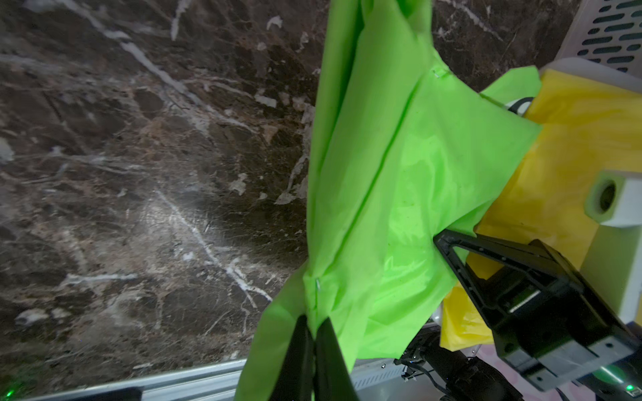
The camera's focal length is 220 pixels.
<question>Please tell me the depth of the spot at pixel column 235, row 266 as seen from the camera.
Options: 22.4 cm | 13.5 cm | 37.2 cm | 8.2 cm</question>
<answer>22.4 cm</answer>
<question>What distance separates the spot at pixel column 462, row 143 from the camera?
Options: 2.3 cm | 15.9 cm | 8.3 cm | 4.4 cm</question>
<answer>15.9 cm</answer>
<question>Which has the lower depth value, the spot at pixel column 518, row 64 or the spot at pixel column 188, row 277?
Options: the spot at pixel column 188, row 277 | the spot at pixel column 518, row 64</question>
<answer>the spot at pixel column 188, row 277</answer>
<question>Depth ordering question: the spot at pixel column 95, row 278 in front of the spot at pixel column 196, row 333 relative to the camera?
Options: Yes | No</question>
<answer>Yes</answer>
<question>In this image, is the spot at pixel column 479, row 366 over 20 cm away from the camera?
Options: Yes | No</question>
<answer>Yes</answer>
